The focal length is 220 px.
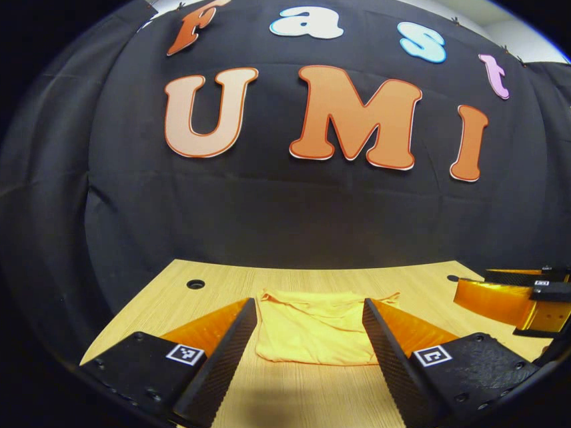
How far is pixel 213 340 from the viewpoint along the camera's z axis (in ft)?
0.324

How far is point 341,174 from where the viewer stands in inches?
23.56

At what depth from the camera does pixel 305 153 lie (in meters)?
0.575

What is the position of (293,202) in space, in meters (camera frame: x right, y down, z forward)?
(0.024, -0.039, 0.635)

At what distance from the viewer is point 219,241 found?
68.8cm

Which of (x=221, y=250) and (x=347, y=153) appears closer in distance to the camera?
(x=347, y=153)

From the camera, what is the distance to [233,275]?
638 millimetres

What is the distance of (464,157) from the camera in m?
0.520

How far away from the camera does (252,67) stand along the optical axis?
0.504m

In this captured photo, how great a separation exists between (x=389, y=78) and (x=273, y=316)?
2.713 feet

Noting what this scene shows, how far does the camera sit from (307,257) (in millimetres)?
686

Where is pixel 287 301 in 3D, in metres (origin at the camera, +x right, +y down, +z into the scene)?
(0.001, 0.249, 0.495)

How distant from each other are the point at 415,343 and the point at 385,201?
1.977ft

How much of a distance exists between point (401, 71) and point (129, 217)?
1089mm

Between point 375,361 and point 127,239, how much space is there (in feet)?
2.774

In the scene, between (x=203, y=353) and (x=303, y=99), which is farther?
(x=303, y=99)

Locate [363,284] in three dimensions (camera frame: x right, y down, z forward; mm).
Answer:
(229, 241, 575)

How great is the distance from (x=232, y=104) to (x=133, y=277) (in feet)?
2.540

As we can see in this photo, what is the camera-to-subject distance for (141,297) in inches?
18.10

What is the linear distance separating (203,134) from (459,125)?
85.3 centimetres
